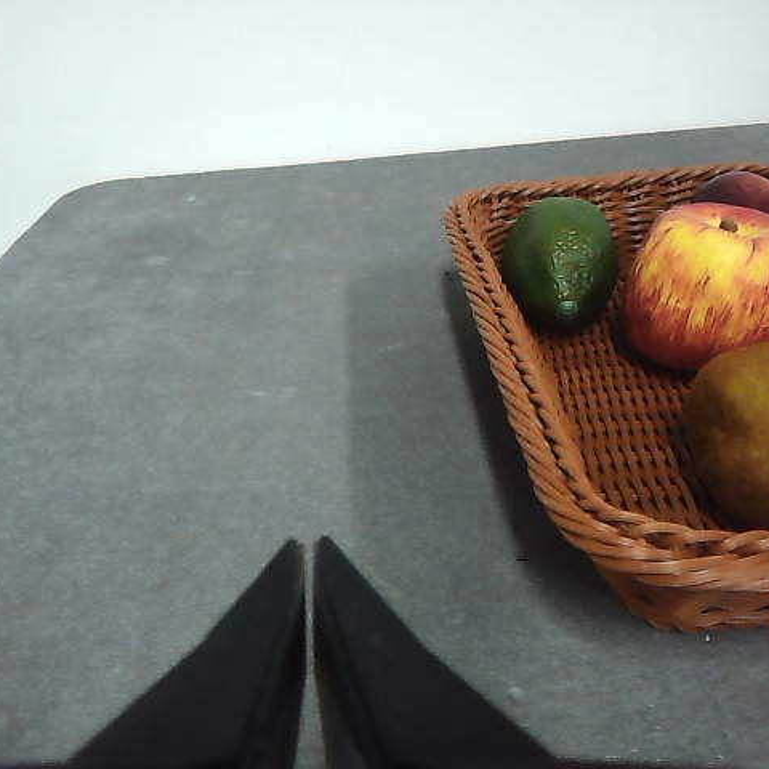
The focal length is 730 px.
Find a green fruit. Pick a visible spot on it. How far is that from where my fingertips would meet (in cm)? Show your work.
Where the fingertips would meet: at (316, 560), depth ≈ 12.3 cm
Green fruit: at (559, 265), depth ≈ 34.7 cm
Ahead = object depth - fingertip depth = 34.7 - 12.3 = 22.4 cm
Right of the fingertips ≈ 11.8 cm
Down from the fingertips ≈ -8.7 cm
Total distance = √(ahead² + right² + down²) = √(22.4² + 11.8² + (-8.7)²) = 26.8 cm
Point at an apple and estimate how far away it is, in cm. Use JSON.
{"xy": [716, 279], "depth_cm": 29.5}
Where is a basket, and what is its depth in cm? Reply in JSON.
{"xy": [595, 415], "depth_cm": 31.5}
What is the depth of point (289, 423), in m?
0.351
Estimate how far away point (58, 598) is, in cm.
27.2
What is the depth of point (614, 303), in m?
0.382
